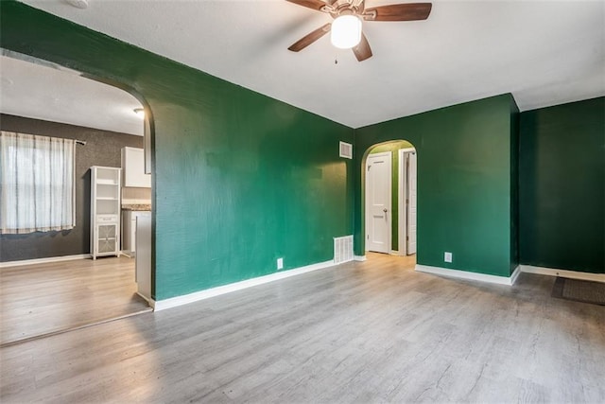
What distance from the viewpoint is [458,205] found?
3.80m

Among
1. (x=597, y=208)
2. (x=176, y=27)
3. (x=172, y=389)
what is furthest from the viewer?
(x=597, y=208)

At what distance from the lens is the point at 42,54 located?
6.61 ft

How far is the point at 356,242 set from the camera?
16.3 ft

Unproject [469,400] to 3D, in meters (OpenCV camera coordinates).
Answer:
(0.87, 1.03, 1.40)

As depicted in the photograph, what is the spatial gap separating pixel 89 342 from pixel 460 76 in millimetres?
4249

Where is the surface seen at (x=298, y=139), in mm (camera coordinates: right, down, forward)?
(-63, -930, 3998)

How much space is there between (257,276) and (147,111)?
7.22 feet

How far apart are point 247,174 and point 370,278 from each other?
7.12 ft

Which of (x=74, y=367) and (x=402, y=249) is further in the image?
(x=402, y=249)

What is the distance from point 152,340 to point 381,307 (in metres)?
2.01

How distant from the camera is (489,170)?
355cm

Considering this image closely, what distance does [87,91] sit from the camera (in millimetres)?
3471

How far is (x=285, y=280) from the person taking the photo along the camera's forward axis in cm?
361

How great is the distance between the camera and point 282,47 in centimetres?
247

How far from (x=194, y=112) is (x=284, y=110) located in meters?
1.34

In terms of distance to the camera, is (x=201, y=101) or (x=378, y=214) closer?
(x=201, y=101)

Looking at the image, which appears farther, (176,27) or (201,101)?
(201,101)

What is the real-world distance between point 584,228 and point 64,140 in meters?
8.37

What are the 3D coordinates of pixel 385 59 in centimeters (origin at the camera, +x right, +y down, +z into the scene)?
(81, -140, 263)

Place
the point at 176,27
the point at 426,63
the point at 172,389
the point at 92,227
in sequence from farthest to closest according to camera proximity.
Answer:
1. the point at 92,227
2. the point at 426,63
3. the point at 176,27
4. the point at 172,389

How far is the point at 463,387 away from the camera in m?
1.50

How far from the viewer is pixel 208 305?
2713mm
